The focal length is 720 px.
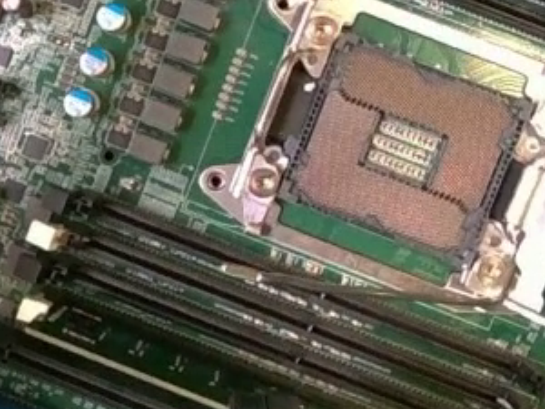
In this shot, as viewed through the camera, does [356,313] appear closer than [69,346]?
No

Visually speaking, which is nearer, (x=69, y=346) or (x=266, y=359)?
(x=69, y=346)

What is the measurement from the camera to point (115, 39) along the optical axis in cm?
20.5

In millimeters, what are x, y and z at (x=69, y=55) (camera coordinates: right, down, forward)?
(-60, -44, 205)

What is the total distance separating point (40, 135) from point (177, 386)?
83 millimetres

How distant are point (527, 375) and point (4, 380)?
0.152m

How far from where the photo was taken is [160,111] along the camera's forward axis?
202mm

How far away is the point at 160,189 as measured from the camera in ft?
0.691

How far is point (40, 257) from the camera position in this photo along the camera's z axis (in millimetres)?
196

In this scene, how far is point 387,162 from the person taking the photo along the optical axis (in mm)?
212

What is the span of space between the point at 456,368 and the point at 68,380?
11.3 centimetres

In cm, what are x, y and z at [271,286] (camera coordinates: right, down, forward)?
(-0.1, 2.4, 21.4)

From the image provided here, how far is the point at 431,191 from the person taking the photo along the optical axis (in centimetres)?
21.2

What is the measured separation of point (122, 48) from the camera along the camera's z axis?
206mm

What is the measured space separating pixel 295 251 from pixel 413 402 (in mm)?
55

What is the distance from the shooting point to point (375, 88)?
0.208m

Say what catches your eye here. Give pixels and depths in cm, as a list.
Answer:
- open CPU socket (404,151): 21.2 cm
